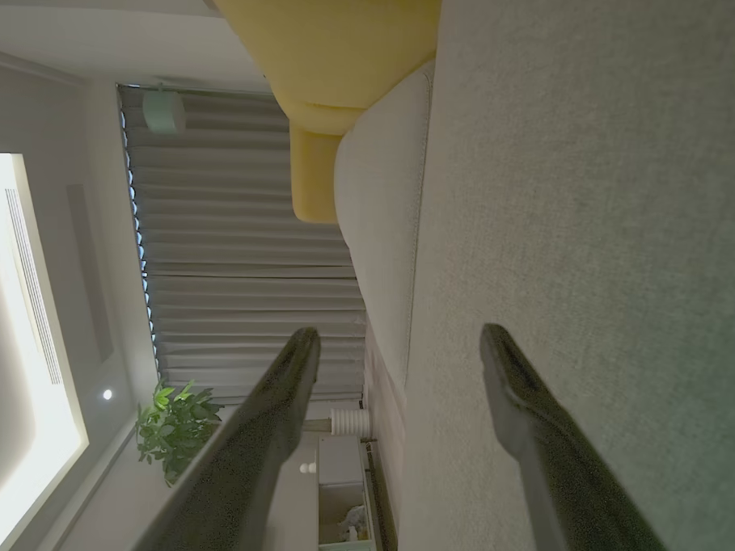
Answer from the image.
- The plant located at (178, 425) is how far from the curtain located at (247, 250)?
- 1.58 meters
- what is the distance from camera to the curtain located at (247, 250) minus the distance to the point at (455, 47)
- 3.42 meters
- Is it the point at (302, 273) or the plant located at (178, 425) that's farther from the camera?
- the point at (302, 273)
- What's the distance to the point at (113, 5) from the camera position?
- 1.56 meters
